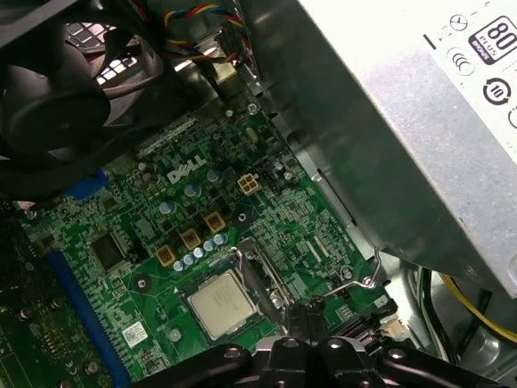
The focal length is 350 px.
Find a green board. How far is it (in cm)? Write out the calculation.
Location: (137, 298)
Edge pixels: (99, 315), (306, 174)
Apparent size = sqrt((306 - 99)**2 + (315 - 174)**2) = 250 px
Actual size ~ 15.8 cm
Depth = focal length * actual size / apparent size = 350 * 15.8 / 250 = 22.1 cm
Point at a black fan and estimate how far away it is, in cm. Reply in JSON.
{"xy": [66, 125], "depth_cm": 13.4}
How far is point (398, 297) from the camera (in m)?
0.22
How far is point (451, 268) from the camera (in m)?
0.10
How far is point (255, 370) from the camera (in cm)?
8.6
